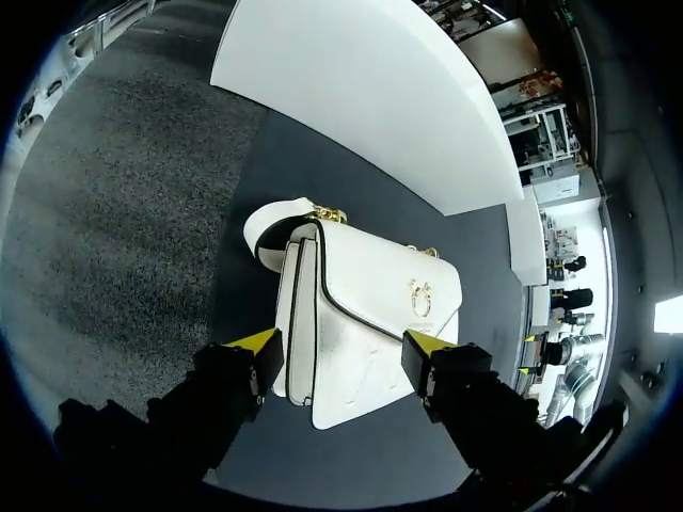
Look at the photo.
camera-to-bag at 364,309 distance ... 13.6 cm
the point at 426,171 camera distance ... 24.8 cm
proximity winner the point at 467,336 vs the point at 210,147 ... the point at 210,147
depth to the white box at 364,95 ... 15.8 cm
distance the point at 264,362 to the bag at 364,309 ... 7.3 cm
